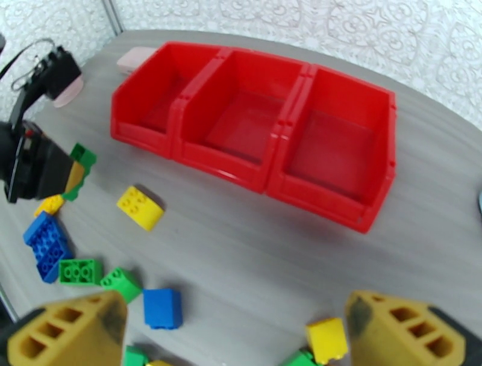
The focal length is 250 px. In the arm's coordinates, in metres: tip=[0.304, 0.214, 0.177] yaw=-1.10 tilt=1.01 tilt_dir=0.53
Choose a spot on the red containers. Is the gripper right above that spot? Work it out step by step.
Red containers: pixel (282, 130)
Going straight down, the gripper lands at: (259, 314)
Error right in the picture ≈ 0.032 m
Error up in the picture ≈ 0.164 m
Picture right, in the arm's axes = (cos(yaw), sin(yaw)) = (cos(-1.10), sin(-1.10)) = (0.454, -0.891)
Picture up, in the arm's axes = (-sin(yaw), cos(yaw)) = (0.891, 0.454)
Move = error right * picture right + error up * picture up = 0.032 * (0.454, -0.891) + 0.164 * (0.891, 0.454) = (0.161, 0.046) m
Goal = tip + move = (0.304, 0.214) + (0.161, 0.046) = (0.465, 0.260) m
Length of the move = sqrt(0.161^2 + 0.046^2) = 0.167 m
Lined up (within 0.02 m)? 0.167 >= 0.02, so no
